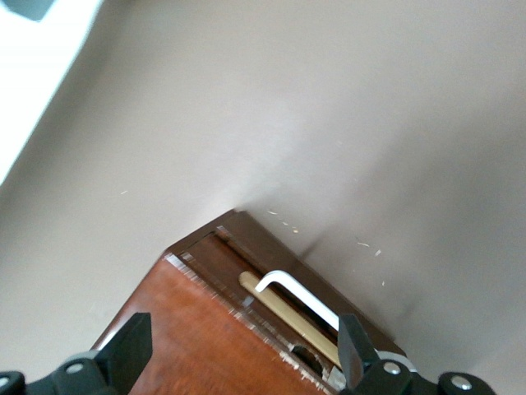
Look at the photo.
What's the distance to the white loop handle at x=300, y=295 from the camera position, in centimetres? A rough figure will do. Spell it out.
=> Thirty-three centimetres.
